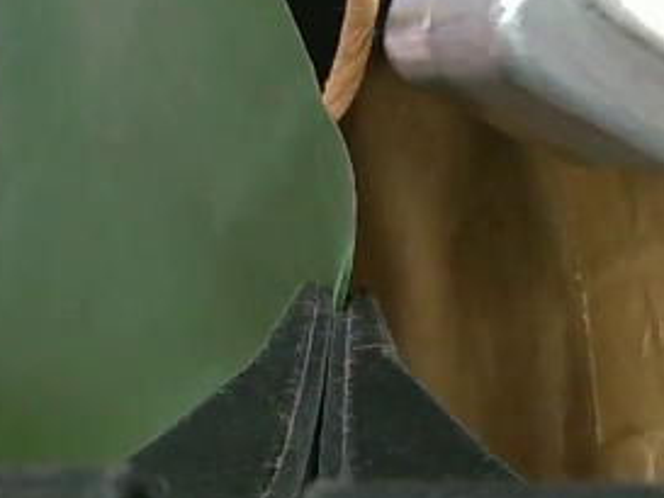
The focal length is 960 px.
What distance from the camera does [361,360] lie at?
111mm

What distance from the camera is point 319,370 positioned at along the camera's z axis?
11.0cm

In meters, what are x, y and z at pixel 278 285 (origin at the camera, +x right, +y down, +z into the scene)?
(-0.008, 0.006, 0.153)

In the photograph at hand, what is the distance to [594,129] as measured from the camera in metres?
0.114

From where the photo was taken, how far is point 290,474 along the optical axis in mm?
80

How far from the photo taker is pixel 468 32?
0.106m

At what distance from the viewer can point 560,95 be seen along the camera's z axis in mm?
107

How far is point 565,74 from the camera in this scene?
0.343 feet

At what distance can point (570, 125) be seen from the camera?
0.376 feet

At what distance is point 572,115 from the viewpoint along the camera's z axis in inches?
4.38
